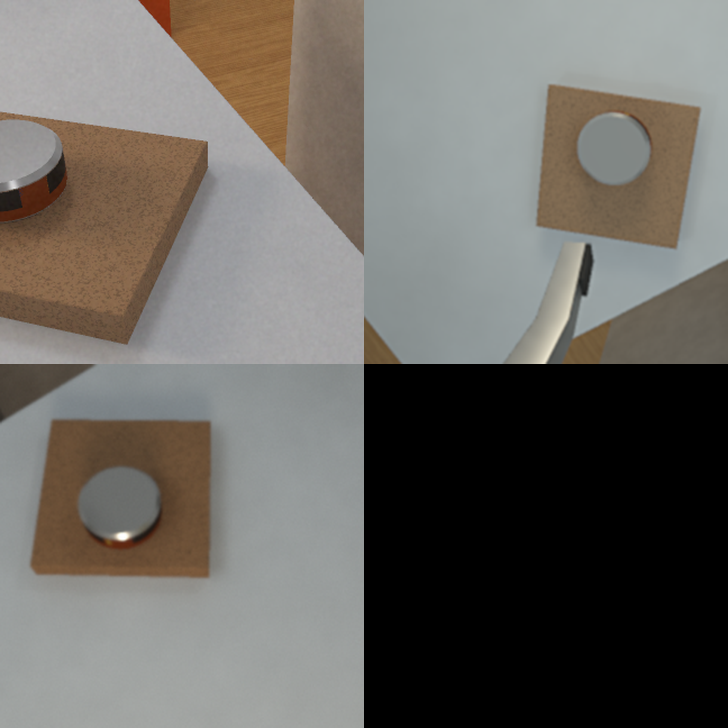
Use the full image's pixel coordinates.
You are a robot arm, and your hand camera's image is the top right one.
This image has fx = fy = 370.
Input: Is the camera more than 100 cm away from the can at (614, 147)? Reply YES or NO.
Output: NO
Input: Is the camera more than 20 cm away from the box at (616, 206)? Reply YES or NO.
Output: YES
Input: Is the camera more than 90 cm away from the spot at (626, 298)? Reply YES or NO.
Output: NO
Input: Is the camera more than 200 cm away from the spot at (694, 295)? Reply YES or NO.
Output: NO
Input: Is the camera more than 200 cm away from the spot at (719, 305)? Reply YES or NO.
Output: NO
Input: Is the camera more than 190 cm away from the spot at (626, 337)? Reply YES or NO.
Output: NO
